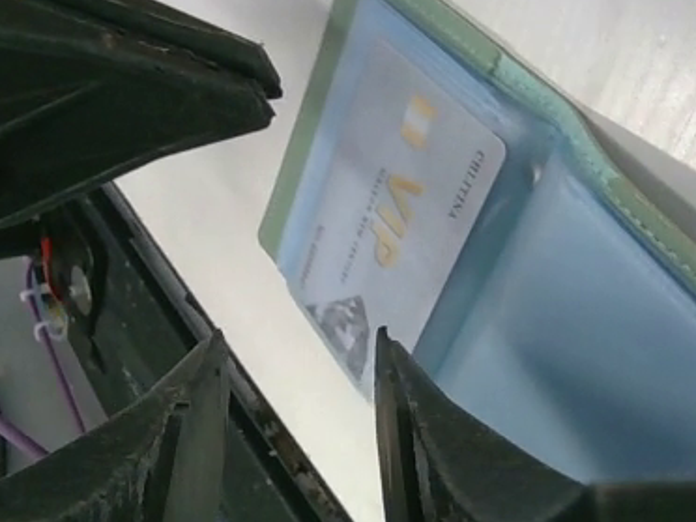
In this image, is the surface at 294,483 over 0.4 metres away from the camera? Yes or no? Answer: no
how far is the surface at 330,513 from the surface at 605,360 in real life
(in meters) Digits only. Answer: 0.162
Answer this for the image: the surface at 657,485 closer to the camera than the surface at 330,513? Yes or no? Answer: yes
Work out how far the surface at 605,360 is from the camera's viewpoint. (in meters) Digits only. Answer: 0.144
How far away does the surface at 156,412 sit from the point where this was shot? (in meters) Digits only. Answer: 0.104
